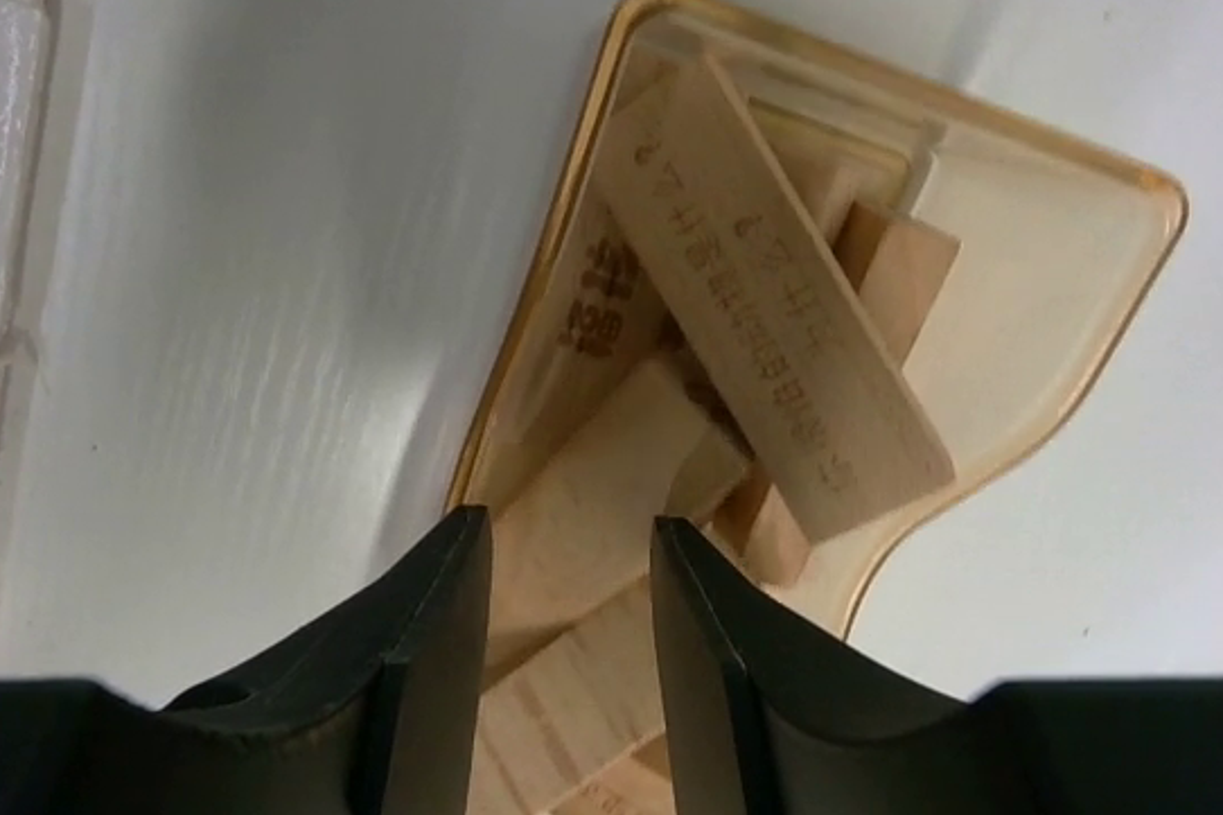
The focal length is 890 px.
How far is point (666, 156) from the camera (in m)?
0.14
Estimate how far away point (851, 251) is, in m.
0.16
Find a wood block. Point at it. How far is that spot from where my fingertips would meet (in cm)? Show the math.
Where the fingertips would meet: at (561, 544), depth ≈ 14.9 cm
Wood block: at (714, 222), depth ≈ 14.0 cm
Forward = object depth - fingertip depth = 14.0 - 14.9 = -0.9 cm
Right of the fingertips ≈ 2.4 cm
Down from the fingertips ≈ -5.2 cm
Total distance = √(forward² + right² + down²) = √((-0.9)² + 2.4² + (-5.2)²) = 5.8 cm
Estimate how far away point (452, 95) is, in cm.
16.0
